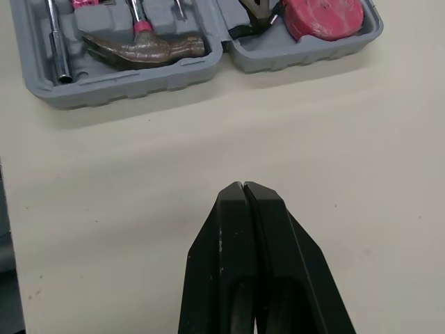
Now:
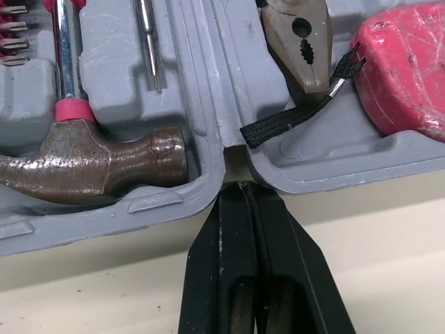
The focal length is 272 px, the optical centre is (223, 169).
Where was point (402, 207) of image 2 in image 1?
[312, 80]
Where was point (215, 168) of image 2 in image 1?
[218, 48]
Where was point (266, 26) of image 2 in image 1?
out of view
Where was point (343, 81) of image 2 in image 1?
[276, 16]
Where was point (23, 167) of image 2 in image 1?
[128, 48]
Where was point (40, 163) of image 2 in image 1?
[136, 47]
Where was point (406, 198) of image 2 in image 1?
[313, 76]
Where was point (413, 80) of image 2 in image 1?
[307, 11]
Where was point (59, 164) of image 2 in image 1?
[145, 47]
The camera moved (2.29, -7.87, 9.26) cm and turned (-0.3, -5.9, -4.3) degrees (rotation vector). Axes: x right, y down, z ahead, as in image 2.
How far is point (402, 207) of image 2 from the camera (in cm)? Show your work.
In image 1: (312, 80)
Lens distortion: small
Without the rotation = (312, 80) rotated by (0.3, 5.9, 4.3) degrees = (351, 83)
Parallax in y = 83 - 207 = -124 px
Pixels from centre = 83 - 169 = -86 px
Depth = (focal length × move down - pixels from centre × move ahead) / parallax = (272 × (-7.87) - (-86) × 9.26) / (-124) = (-2140.64 - (-796.36)) / (-124) = -1344.28 / (-124) = 10.8 cm
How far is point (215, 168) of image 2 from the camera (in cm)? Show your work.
In image 1: (218, 48)
Lens distortion: small
Without the rotation = (218, 48) rotated by (0.3, 5.9, 4.3) degrees = (255, 47)
Parallax in y = 47 - 168 = -121 px
Pixels from centre = 47 - 169 = -122 px
Depth = (focal length × move down - pixels from centre × move ahead) / parallax = (272 × (-7.87) - (-122) × 9.26) / (-121) = (-2140.64 - (-1129.72)) / (-121) = -1010.92 / (-121) = 8.4 cm
